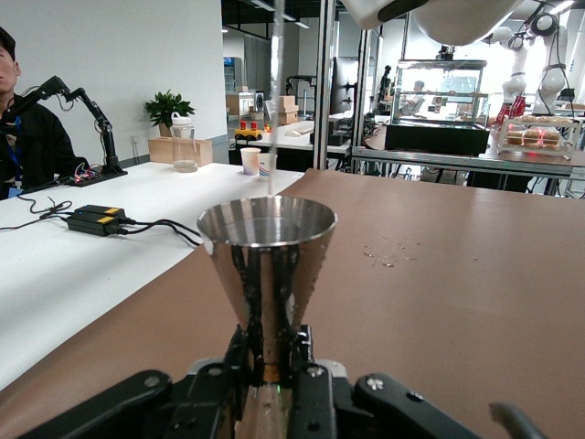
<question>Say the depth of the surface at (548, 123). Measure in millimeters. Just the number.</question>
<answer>1718</answer>
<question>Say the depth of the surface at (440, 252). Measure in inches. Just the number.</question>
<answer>27.8</answer>
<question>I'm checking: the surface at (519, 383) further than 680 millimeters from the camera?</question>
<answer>no</answer>
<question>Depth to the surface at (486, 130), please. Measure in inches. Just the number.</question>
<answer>65.3</answer>
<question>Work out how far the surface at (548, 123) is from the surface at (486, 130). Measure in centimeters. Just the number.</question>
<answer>34.6</answer>
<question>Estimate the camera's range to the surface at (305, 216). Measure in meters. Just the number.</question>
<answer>0.136</answer>
